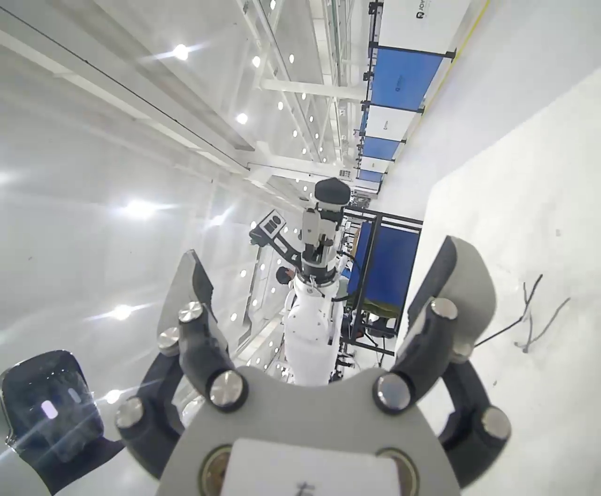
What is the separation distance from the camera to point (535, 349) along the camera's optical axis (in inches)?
9.00

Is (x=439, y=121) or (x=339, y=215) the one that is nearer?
(x=339, y=215)

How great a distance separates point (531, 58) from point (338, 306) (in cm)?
209.8

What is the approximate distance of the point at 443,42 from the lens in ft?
8.650

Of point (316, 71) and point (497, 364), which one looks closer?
point (497, 364)

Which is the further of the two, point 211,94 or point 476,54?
point 211,94

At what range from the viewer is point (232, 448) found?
4.4cm

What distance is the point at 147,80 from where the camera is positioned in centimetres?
291.4

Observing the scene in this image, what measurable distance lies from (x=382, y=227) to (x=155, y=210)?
3573 millimetres

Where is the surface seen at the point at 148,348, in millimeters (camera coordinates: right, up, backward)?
(-2811, -2019, -3690)

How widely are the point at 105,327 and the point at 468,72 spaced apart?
576.5 cm

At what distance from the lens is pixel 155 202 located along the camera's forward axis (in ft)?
11.429

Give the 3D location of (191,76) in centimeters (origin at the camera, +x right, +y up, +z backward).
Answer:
(-179.5, 242.1, -326.9)

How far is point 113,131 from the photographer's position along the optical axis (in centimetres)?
280.4

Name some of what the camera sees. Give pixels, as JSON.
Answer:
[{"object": "zip ties", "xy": [527, 309]}]

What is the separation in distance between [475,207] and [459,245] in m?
0.446

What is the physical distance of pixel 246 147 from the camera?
196.24 inches

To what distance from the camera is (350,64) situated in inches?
193.33
